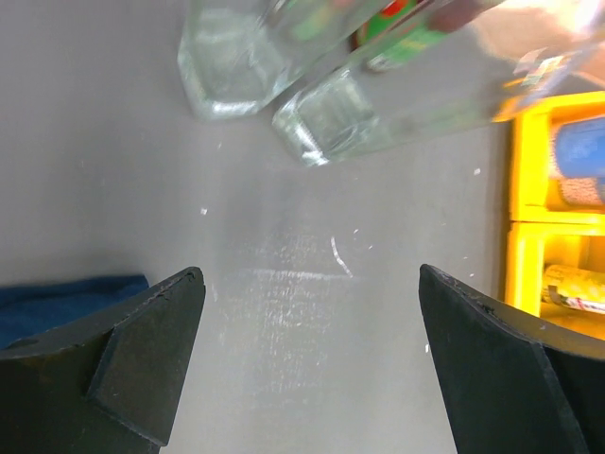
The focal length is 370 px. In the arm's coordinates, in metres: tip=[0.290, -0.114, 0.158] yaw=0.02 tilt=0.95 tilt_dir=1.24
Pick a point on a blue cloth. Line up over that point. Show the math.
Blue cloth: at (32, 311)
Spot straight below the gripper: (230, 253)
Gap right in the picture ≈ -0.121 m
Gap up in the picture ≈ -0.028 m
Picture right, in the arm's axes = (cos(yaw), sin(yaw)) = (cos(0.02), sin(0.02)) = (1.000, 0.020)
Picture up, in the arm's axes = (-sin(yaw), cos(yaw)) = (-0.020, 1.000)
Move = gap right × picture right + gap up × picture up = -0.121 × (1.000, 0.020) + (-0.028) × (-0.020, 1.000) = (-0.120, -0.030) m
Target = tip + move = (0.290, -0.114) + (-0.120, -0.030) = (0.170, -0.144) m
Length of the move = √((-0.120)² + (-0.030)²) = 0.124 m
Lined up to begin with (within 0.02 m)? 0.124 ≥ 0.02, so no
